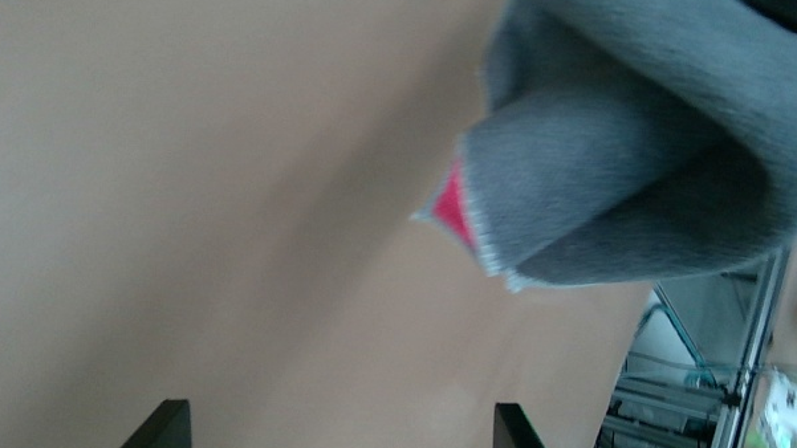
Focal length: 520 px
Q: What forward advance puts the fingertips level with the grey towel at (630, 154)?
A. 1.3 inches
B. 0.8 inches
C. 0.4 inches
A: A. 1.3 inches
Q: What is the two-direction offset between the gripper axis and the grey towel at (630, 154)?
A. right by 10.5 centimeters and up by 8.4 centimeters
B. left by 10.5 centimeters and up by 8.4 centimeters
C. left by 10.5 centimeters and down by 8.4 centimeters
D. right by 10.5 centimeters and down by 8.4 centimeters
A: A. right by 10.5 centimeters and up by 8.4 centimeters
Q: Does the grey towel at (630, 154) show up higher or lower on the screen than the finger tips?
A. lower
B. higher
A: B. higher
